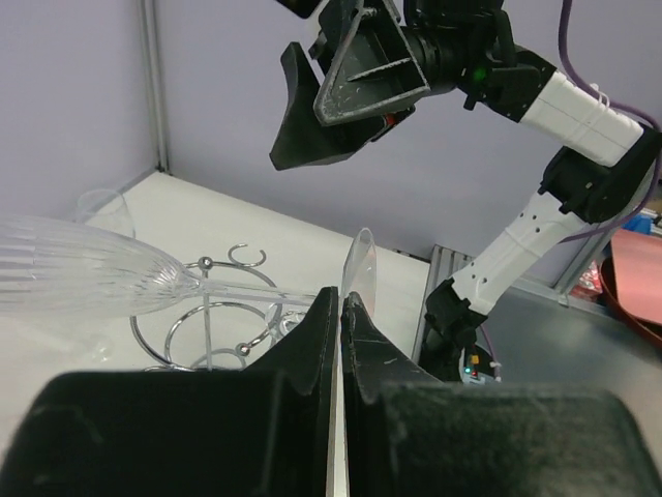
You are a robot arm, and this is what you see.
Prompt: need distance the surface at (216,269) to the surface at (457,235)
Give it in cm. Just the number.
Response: 53.8

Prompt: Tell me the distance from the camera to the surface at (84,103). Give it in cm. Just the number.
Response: 77.1

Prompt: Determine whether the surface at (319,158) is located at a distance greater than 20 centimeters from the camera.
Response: yep

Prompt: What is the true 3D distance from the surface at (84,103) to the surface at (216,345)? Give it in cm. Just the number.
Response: 53.9

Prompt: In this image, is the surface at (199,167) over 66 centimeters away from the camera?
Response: yep

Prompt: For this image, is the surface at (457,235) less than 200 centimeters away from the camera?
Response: yep

